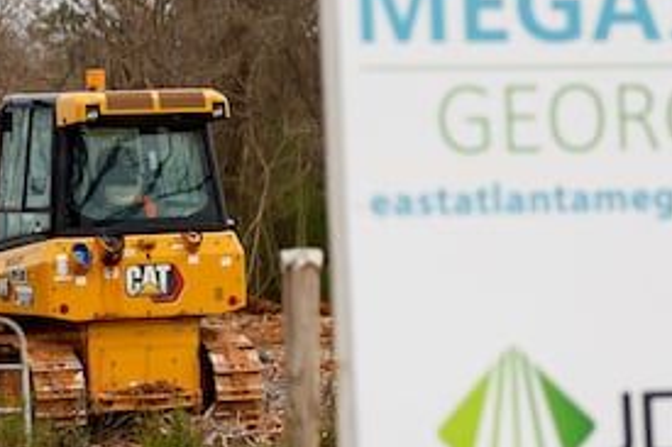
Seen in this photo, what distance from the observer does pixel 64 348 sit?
3601 centimetres

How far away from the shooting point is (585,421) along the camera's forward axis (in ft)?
40.3

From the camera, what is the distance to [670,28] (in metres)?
12.4

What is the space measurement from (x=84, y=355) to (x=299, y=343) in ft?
75.4

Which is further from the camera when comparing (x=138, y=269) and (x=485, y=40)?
(x=138, y=269)

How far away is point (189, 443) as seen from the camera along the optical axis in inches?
1235

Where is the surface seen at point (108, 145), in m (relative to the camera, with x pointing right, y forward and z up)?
(-1.86, 37.09, 0.64)

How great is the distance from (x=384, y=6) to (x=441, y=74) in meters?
0.26

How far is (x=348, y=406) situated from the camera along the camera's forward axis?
12.0 m

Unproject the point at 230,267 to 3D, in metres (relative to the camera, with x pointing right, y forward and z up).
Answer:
(-0.84, 36.43, -0.35)

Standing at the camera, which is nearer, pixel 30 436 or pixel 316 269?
pixel 316 269

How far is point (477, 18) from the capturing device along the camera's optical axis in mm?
12121

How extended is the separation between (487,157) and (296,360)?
4.80ft

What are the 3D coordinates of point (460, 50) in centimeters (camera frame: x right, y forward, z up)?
(33, 1208, 46)

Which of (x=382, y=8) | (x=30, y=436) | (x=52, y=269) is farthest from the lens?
(x=52, y=269)

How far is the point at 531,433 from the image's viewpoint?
39.9 feet

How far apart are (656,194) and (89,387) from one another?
943 inches

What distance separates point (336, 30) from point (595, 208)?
970mm

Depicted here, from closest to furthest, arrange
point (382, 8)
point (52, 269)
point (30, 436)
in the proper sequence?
point (382, 8) < point (30, 436) < point (52, 269)

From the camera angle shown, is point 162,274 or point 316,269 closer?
point 316,269

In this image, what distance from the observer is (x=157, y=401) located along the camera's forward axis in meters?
36.2

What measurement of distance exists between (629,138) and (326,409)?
19092 mm

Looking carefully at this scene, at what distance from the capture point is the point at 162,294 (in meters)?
36.3
